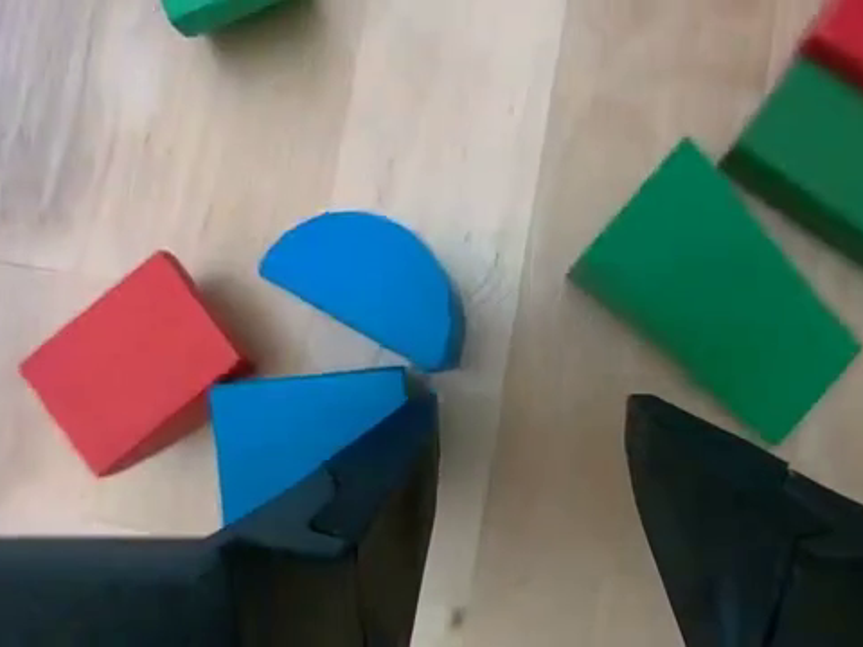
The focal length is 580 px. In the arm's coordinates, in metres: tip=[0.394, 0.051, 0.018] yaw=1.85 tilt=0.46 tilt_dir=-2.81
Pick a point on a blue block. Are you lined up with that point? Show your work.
Blue block: pixel (351, 261)
Spot straight below the gripper: (525, 424)
Error right in the image ≈ -0.032 m
Error up in the image ≈ 0.030 m
Image right, in the arm's axes = (cos(yaw), sin(yaw)) = (cos(1.85), sin(1.85)) = (-0.276, 0.961)
Image up, in the arm's axes = (-sin(yaw), cos(yaw)) = (-0.961, -0.276)
Move = error right × image right + error up × image up = -0.032 × (-0.276, 0.961) + 0.030 × (-0.961, -0.276) = (-0.020, -0.039) m
Target = tip + move = (0.394, 0.051) + (-0.020, -0.039) = (0.374, 0.012) m
Length of the move = √((-0.020)² + (-0.039)²) = 0.044 m
Lined up (within 0.02 m)? 0.044 ≥ 0.02, so no
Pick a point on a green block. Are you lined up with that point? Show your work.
Green block: pixel (682, 266)
Spot straight below the gripper: (525, 424)
Error right in the image ≈ 0.028 m
Error up in the image ≈ 0.029 m
Image right, in the arm's axes = (cos(yaw), sin(yaw)) = (cos(1.85), sin(1.85)) = (-0.276, 0.961)
Image up, in the arm's axes = (-sin(yaw), cos(yaw)) = (-0.961, -0.276)
Move = error right × image right + error up × image up = 0.028 × (-0.276, 0.961) + 0.029 × (-0.961, -0.276) = (-0.036, 0.019) m
Target = tip + move = (0.394, 0.051) + (-0.036, 0.019) = (0.358, 0.070) m
Length of the move = √((-0.036)² + 0.019²) = 0.041 m
Lined up (within 0.02 m)? 0.041 ≥ 0.02, so no
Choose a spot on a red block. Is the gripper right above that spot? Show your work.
Red block: pixel (123, 374)
Spot straight below the gripper: (525, 424)
Error right in the image ≈ -0.079 m
Error up in the image ≈ 0.010 m
Image right, in the arm's axes = (cos(yaw), sin(yaw)) = (cos(1.85), sin(1.85)) = (-0.276, 0.961)
Image up, in the arm's axes = (-sin(yaw), cos(yaw)) = (-0.961, -0.276)
Move = error right × image right + error up × image up = -0.079 × (-0.276, 0.961) + 0.010 × (-0.961, -0.276) = (0.012, -0.079) m
Target = tip + move = (0.394, 0.051) + (0.012, -0.079) = (0.406, -0.028) m
Length of the move = √(0.012² + (-0.079)²) = 0.080 m
Lined up (within 0.02 m)? 0.080 ≥ 0.02, so no
